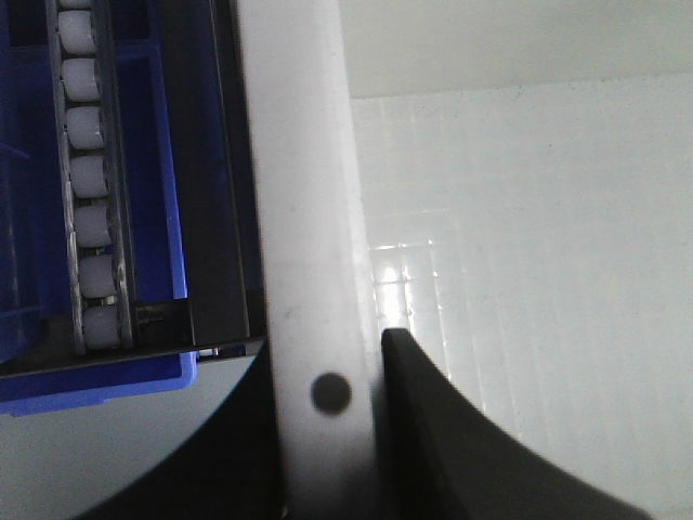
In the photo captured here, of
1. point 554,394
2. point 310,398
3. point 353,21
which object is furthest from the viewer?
point 554,394

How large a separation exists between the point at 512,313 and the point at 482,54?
14.2cm

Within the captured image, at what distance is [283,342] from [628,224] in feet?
0.99

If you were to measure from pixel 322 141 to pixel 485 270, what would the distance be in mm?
240

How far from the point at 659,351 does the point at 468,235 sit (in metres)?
0.13

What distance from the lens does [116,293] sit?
377 mm

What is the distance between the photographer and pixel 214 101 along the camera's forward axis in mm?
385

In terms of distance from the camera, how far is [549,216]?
1.032ft

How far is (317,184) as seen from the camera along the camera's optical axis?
0.09 meters

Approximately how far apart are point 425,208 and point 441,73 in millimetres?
75

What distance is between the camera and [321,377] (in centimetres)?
8.0

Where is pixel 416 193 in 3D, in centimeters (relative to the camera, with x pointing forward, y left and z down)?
(31.1, -4.9, -2.5)

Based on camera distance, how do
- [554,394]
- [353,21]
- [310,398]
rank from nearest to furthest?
[310,398]
[353,21]
[554,394]

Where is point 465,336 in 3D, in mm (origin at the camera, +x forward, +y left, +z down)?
(301, -75, 56)

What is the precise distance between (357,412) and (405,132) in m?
0.25

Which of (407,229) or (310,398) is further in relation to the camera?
(407,229)

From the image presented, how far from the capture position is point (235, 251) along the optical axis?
36.3cm

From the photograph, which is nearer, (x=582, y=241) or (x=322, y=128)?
(x=322, y=128)

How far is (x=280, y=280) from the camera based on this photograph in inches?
3.26

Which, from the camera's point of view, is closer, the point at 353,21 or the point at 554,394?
the point at 353,21

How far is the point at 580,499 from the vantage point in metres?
0.06

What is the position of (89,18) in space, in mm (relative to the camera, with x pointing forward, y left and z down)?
(397, 177, -160)

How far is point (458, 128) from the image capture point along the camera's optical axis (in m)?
0.32
